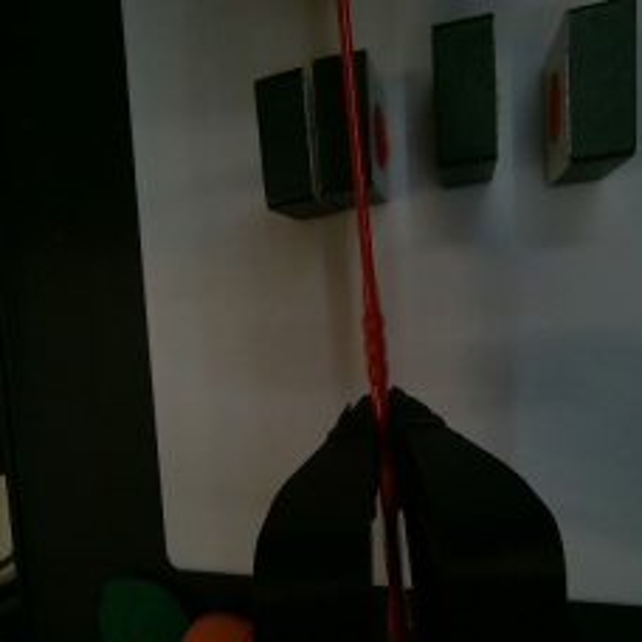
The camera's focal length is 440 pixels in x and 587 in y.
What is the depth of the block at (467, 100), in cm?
15.6
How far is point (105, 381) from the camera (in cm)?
24.9
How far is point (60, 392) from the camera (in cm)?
25.8
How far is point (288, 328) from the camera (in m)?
0.221
